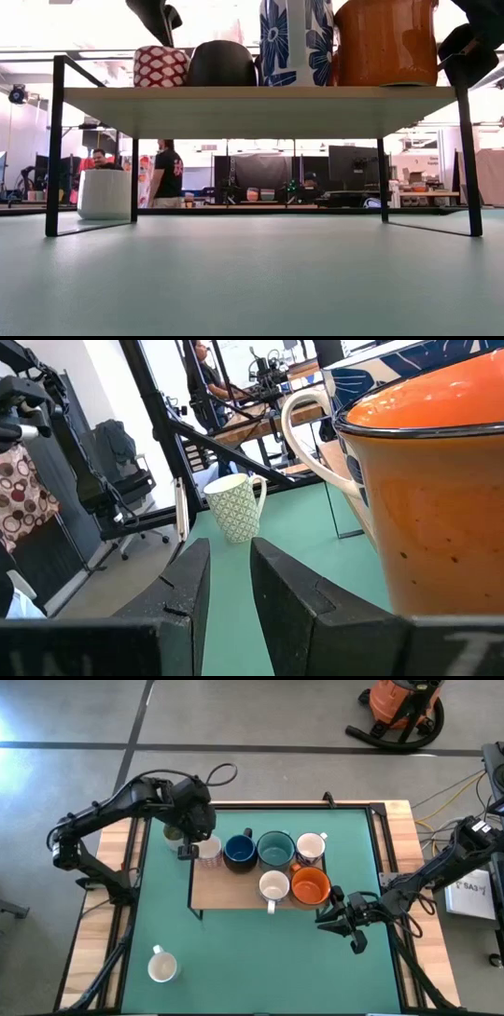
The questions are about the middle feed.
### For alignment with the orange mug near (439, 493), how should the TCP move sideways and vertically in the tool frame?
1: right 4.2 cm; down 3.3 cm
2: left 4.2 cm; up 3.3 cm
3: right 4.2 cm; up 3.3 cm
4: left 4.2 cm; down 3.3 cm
3

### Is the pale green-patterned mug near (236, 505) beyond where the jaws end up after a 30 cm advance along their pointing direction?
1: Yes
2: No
1

